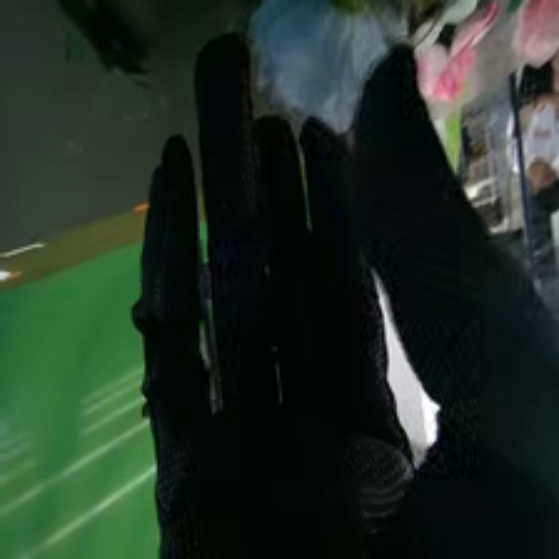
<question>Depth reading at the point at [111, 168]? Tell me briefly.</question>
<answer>I'd say 19.0 cm.</answer>
